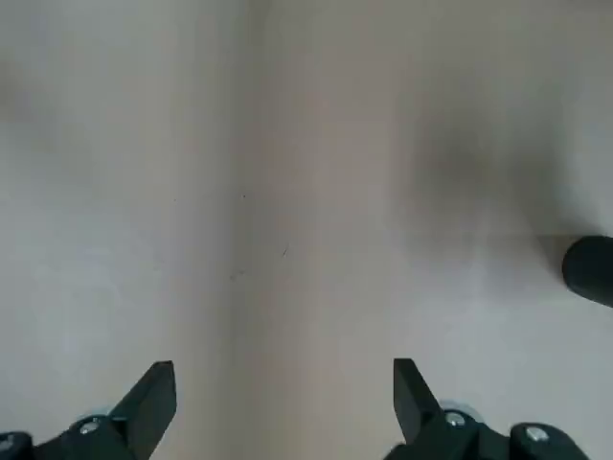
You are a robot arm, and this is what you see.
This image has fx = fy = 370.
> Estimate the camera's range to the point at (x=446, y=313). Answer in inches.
About 21.9 in.
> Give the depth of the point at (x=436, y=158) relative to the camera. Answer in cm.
About 53.4 cm.
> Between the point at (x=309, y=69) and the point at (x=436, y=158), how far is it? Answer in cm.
About 22.1 cm.
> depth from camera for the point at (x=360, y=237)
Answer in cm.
About 54.6 cm.
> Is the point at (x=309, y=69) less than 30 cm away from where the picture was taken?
No.
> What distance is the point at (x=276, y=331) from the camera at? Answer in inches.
About 22.1 in.
